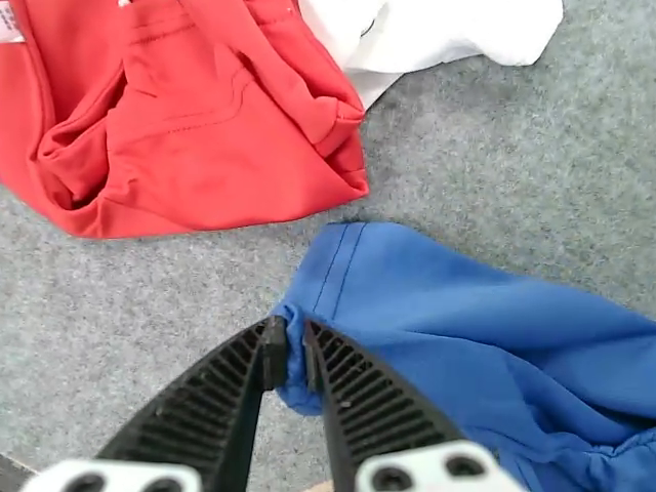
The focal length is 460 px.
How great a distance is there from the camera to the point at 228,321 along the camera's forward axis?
0.810 ft

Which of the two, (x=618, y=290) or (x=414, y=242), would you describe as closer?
(x=414, y=242)

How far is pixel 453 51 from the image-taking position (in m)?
0.207

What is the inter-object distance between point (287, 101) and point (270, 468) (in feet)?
0.633

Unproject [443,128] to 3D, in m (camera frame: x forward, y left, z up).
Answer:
(0.229, -0.062, 0.056)

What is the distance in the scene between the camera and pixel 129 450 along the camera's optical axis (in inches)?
3.17

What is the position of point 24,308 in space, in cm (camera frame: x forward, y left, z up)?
(25.1, 15.7, -3.5)

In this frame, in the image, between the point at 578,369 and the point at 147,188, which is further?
the point at 147,188

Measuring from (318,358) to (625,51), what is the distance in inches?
8.53

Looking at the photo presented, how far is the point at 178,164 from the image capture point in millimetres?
222

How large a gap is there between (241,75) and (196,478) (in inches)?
5.94

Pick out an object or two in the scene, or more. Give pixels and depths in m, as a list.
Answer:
- white shirt (442, 32): 0.202 m
- red shirt (174, 133): 0.220 m

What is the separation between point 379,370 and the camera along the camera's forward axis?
10.3 centimetres

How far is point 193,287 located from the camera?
24.5 centimetres

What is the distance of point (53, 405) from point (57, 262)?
0.080 m

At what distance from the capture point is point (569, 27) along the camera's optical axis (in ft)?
0.725

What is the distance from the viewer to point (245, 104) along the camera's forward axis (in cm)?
19.7

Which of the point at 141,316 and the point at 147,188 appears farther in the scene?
the point at 141,316
